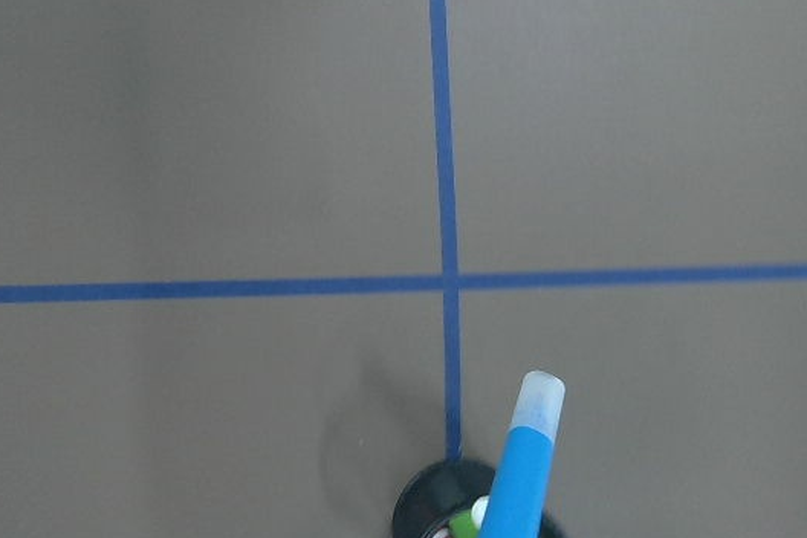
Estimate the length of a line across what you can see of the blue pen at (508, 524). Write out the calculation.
True span ≈ 1.5 cm
Edges: (484, 517), (538, 533)
Span in pixels = √((538 − 484)² + (533 − 517)²) = 56 px
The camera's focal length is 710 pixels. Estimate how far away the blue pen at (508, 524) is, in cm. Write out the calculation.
Depth = focal length × true span ÷ span in pixels = 710 × 1.5 ÷ 56 = 19.0 cm
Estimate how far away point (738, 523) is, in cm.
47.0
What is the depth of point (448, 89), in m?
0.44
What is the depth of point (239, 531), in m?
0.43
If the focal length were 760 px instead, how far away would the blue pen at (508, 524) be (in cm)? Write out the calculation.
Depth = focal length × true span ÷ span in pixels = 760 × 1.5 ÷ 56 = 20.4 cm
